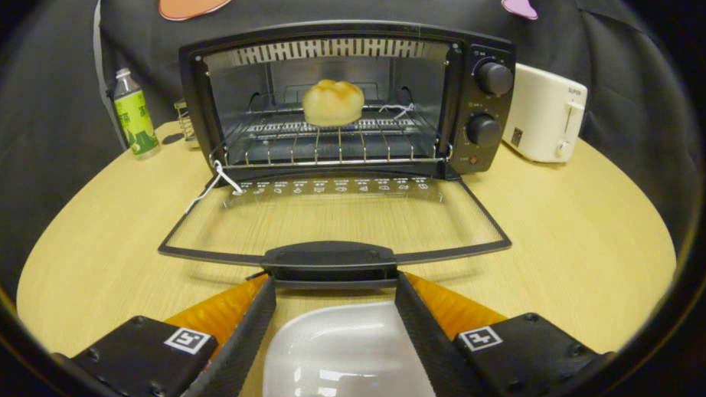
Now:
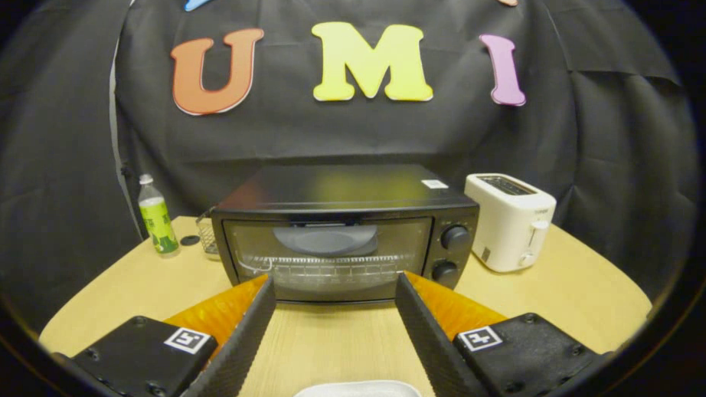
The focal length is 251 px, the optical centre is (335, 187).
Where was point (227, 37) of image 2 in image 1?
out of view
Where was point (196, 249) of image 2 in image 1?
[178, 145]
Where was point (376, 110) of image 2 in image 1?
[378, 1]
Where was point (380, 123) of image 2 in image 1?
[384, 11]
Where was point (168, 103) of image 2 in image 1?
[153, 17]
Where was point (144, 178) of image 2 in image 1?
[121, 72]
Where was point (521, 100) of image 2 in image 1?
[533, 15]
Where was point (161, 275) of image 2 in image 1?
[140, 180]
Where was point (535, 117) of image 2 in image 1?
[548, 38]
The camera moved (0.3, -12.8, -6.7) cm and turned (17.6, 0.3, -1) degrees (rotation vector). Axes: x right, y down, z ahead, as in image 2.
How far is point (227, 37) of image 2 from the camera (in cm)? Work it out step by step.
Same point in image 1: out of view, so can't triangulate
Depth by eye ≈ 59.8 cm
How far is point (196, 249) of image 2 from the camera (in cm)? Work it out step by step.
Same point in image 1: (178, 145)
Lens distortion: too large to triangulate
Depth by eye ≈ 50.0 cm
